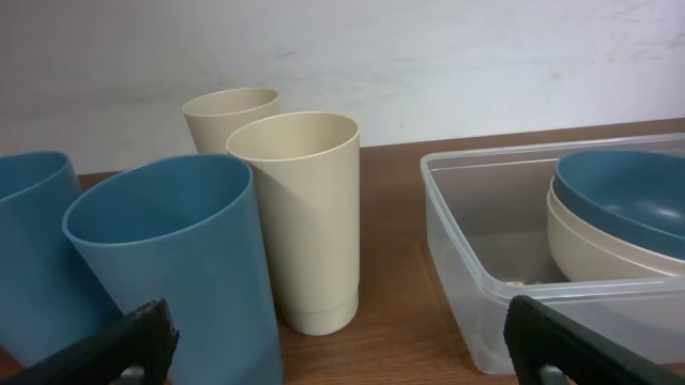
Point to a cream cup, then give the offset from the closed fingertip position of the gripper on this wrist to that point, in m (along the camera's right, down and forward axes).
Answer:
(305,214), offset (-0.024, -0.020, 0.132)

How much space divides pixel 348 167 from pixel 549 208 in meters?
0.200

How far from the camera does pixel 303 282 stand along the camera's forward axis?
265 mm

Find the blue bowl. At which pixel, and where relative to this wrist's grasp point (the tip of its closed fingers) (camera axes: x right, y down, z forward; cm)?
(627, 187), offset (28.7, -4.0, 25.1)

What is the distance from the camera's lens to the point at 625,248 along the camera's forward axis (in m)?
0.246

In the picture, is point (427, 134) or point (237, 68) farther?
point (427, 134)

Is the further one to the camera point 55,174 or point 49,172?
point 49,172

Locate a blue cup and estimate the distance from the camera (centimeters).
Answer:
(176, 266), 16.5 centimeters

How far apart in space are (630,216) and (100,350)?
1.433ft

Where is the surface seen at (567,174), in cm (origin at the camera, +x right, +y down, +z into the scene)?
(21.3, -1.8, 32.8)

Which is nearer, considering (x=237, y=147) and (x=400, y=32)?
(x=237, y=147)

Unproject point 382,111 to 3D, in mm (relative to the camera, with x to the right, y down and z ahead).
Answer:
(68, -146, 622)

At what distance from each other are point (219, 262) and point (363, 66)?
48.6 cm

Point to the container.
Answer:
(455, 224)

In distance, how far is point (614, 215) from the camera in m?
0.249

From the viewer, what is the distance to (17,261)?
207mm

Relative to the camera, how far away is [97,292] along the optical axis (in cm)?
25.0

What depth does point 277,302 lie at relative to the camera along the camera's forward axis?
317 mm

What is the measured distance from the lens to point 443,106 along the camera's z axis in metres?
0.623

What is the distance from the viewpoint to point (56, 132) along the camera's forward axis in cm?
59.3

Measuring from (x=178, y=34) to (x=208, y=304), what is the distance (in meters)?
0.509
